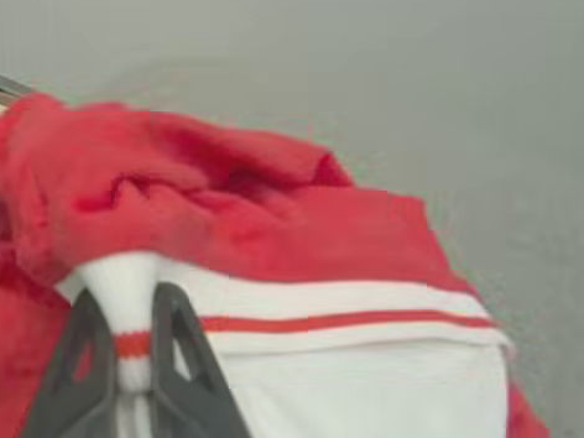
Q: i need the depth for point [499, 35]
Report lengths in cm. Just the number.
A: 59.2
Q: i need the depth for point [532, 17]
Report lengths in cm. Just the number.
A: 57.7
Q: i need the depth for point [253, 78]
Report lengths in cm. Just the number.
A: 36.5
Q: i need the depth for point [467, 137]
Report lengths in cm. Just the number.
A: 36.2
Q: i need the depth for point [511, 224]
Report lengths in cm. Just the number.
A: 30.2
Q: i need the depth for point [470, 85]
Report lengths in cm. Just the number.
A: 62.2
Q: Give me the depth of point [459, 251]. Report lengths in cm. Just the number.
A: 27.3
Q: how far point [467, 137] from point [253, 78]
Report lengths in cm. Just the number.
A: 12.1
